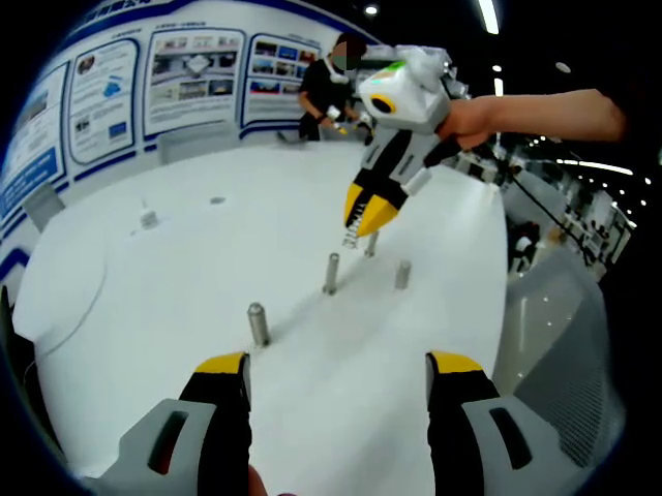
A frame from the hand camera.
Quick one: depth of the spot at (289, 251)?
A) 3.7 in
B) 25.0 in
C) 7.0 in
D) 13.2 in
D)

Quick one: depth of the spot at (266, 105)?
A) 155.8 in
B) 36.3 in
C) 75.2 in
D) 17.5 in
C)

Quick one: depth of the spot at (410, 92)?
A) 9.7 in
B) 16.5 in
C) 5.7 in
C)

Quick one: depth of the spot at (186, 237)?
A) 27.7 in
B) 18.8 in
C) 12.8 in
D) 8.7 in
C)

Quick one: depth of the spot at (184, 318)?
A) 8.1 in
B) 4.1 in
A)

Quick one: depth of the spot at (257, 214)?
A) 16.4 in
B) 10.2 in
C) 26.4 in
A)

